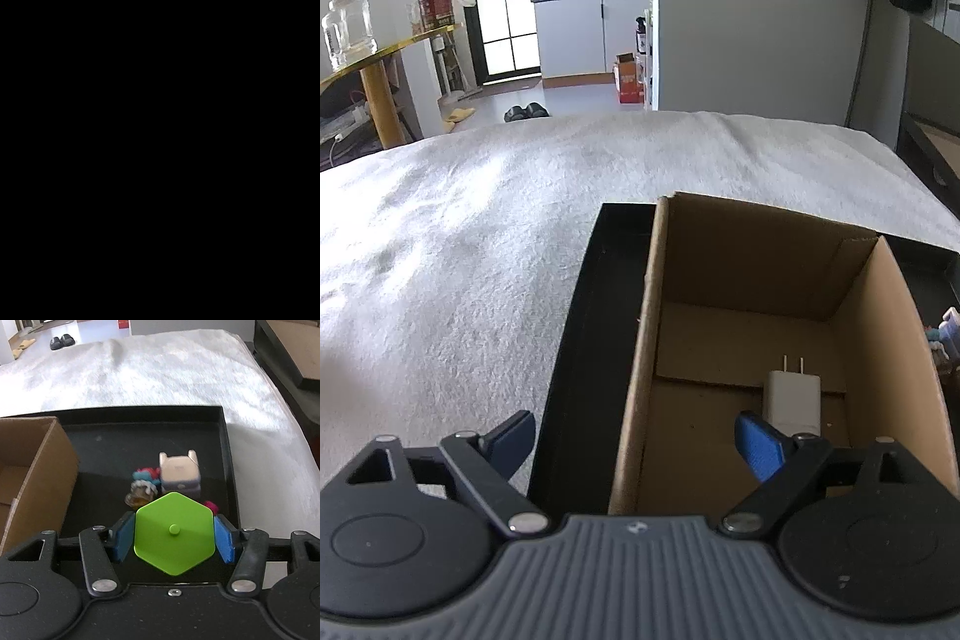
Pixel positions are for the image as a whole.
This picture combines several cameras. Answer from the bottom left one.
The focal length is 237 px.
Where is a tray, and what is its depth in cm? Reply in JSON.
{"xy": [219, 448], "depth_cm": 33.6}
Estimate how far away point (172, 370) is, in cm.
49.1
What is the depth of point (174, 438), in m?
0.350
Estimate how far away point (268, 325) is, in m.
0.553
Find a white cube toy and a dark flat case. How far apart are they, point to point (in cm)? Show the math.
White cube toy: pixel (179, 471), depth ≈ 26.3 cm
Dark flat case: pixel (314, 344), depth ≈ 55.7 cm
Difference across the image ≈ 55.5 cm
Depth difference = 55.7 − 26.3 = 29.4 cm
Total distance = √(difference across the image² + depth difference²) = √(55.5² + 29.4²) = 62.8 cm
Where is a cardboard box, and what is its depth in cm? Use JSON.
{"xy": [41, 467], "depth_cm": 21.3}
